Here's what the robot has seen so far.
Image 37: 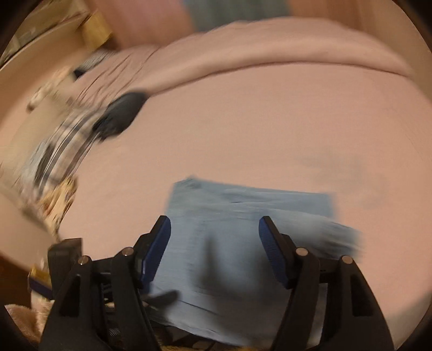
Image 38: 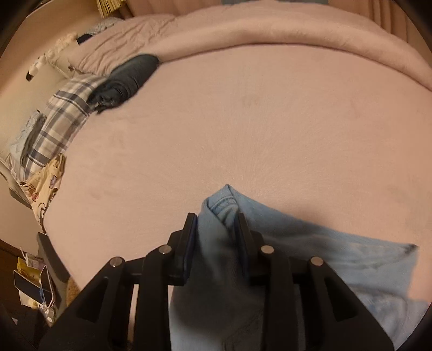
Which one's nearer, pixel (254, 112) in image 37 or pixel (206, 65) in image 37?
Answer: Pixel (254, 112) in image 37, I think.
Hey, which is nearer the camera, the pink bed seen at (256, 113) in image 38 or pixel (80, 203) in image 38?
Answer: The pink bed seen at (256, 113) in image 38 is nearer the lens.
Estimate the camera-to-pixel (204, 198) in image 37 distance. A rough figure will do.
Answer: That's 24 cm.
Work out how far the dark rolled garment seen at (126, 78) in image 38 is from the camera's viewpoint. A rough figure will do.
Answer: 36 cm, roughly.
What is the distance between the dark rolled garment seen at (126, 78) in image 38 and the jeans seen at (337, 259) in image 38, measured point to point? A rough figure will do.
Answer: Just about 55 cm.
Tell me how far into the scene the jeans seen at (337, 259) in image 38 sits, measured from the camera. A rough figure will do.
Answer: I'd say 9 cm.
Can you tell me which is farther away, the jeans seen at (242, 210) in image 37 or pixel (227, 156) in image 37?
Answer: Pixel (227, 156) in image 37 sits farther back.
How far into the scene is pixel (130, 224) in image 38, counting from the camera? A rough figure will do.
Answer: Maybe 18 cm.
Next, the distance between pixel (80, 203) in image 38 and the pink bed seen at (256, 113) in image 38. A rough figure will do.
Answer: Looks like 35 cm.
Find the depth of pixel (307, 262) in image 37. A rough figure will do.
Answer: It's 6 cm away.
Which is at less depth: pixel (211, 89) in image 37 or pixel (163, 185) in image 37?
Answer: Going with pixel (163, 185) in image 37.
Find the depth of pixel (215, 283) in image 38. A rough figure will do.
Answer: About 10 cm.
